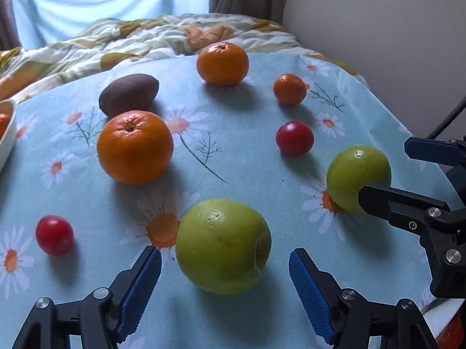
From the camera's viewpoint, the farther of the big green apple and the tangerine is the tangerine.
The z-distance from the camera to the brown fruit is 7.1 inches.
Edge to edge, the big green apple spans 1.9 inches.
